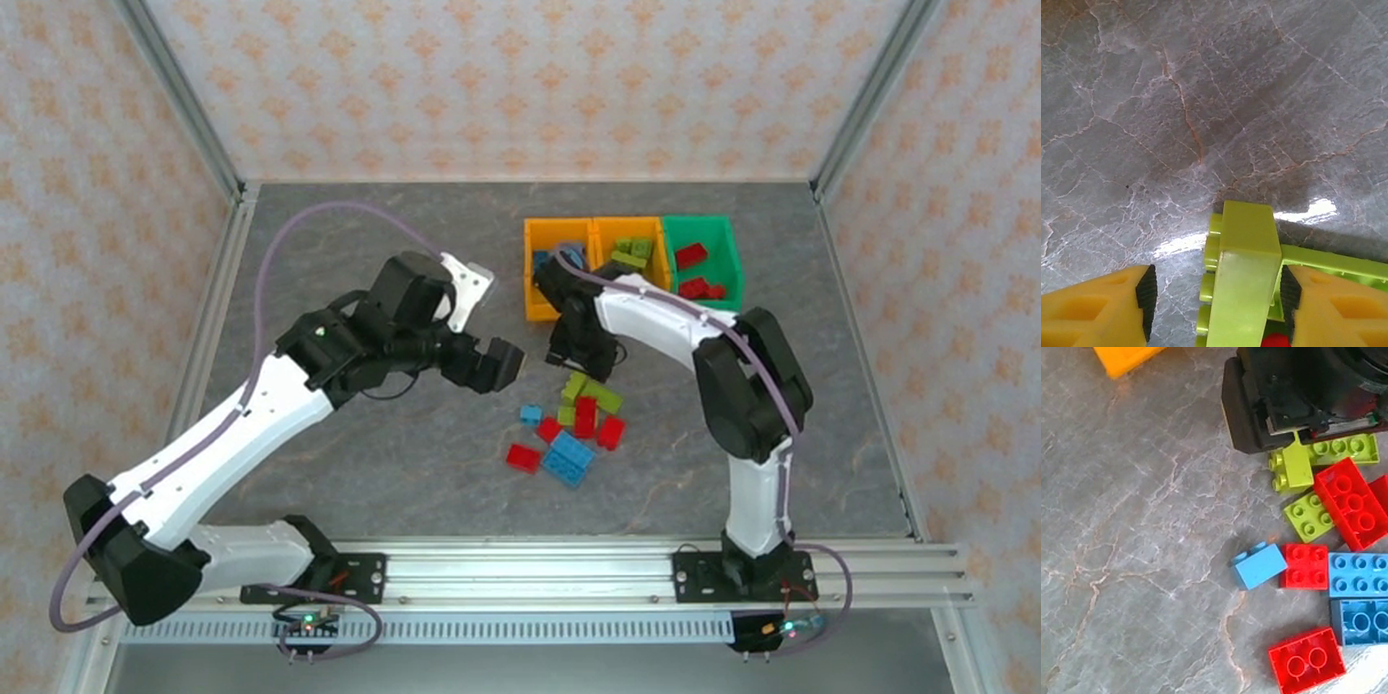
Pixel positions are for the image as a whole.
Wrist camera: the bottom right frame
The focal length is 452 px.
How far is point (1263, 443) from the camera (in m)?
0.255
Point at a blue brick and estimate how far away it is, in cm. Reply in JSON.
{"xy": [1379, 620], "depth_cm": 32.8}
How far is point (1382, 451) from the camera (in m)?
0.386
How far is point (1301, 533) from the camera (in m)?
0.340
